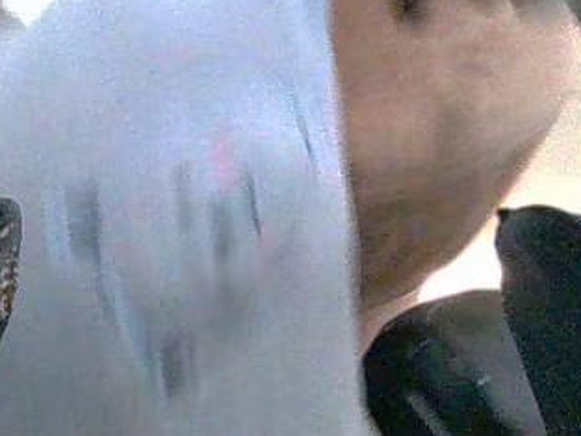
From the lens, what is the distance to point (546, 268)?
0.317 feet

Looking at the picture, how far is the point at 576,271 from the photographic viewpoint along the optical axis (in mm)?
91

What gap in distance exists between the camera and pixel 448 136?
44.8 centimetres

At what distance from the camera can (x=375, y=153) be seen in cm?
41.6

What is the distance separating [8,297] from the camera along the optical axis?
0.098m

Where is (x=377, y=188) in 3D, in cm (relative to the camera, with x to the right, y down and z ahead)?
(4.6, -1.6, 41.5)

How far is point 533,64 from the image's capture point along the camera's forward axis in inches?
20.92

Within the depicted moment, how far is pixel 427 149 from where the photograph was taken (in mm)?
437

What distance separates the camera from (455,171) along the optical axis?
0.449 meters

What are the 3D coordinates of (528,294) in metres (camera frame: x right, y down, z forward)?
(0.030, 0.009, 0.101)

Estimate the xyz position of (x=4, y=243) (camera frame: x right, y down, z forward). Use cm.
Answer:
(-3.6, 0.3, 9.2)

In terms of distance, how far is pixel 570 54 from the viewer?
58.8cm
